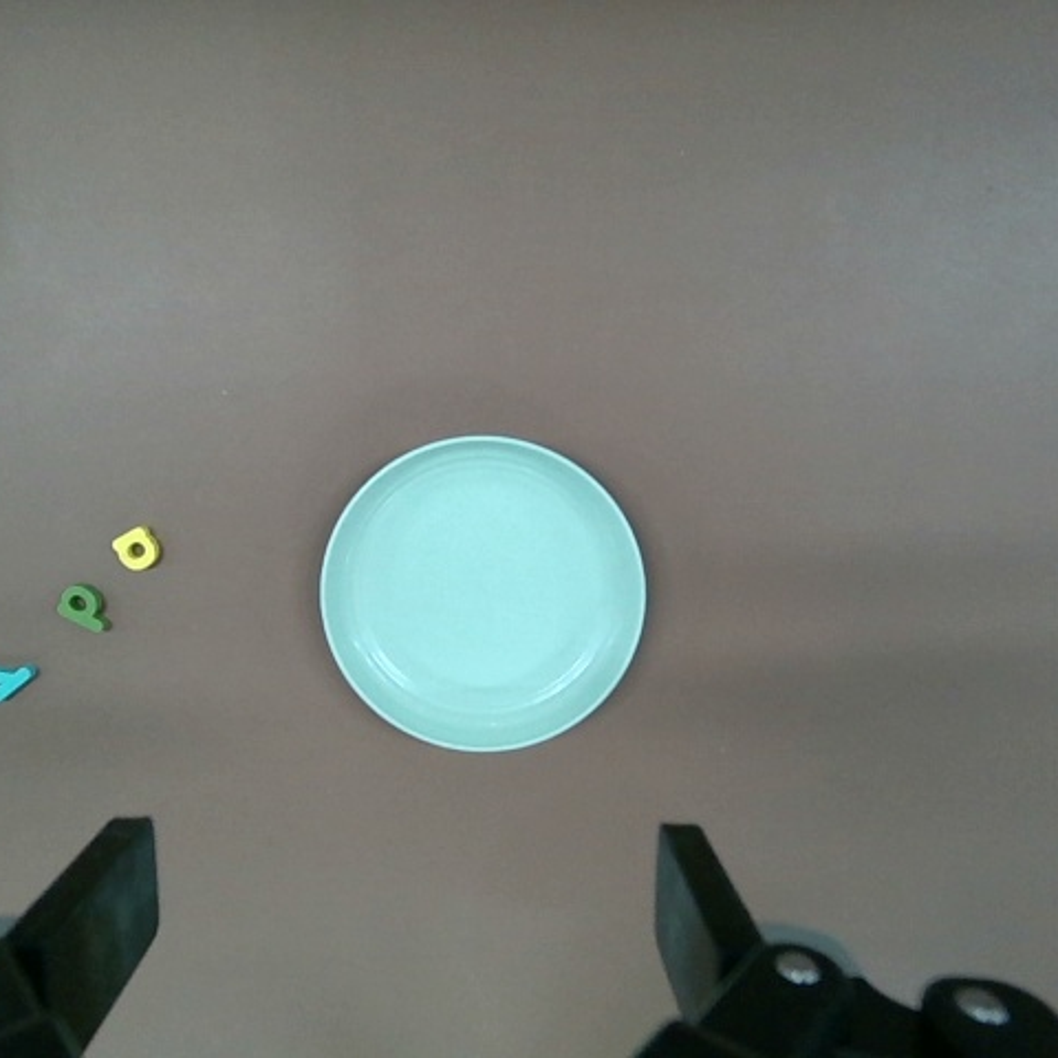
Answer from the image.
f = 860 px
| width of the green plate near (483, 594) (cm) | 20.0 |
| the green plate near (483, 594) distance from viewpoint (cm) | 54.3 |
